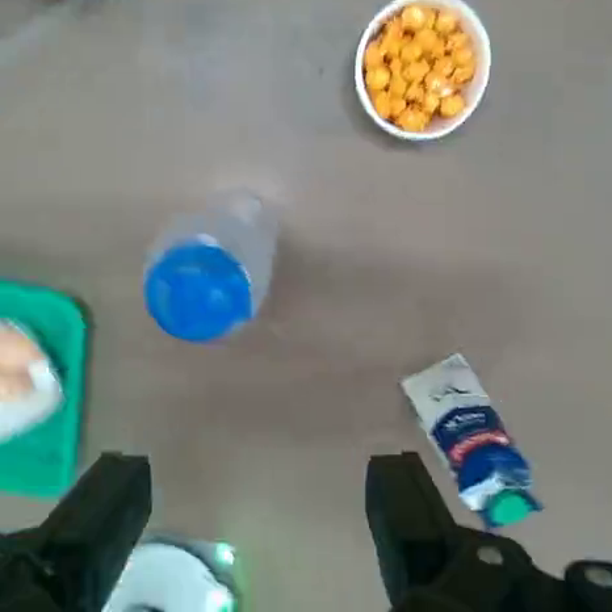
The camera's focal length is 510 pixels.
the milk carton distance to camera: 17.0 inches
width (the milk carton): 2.3 inches
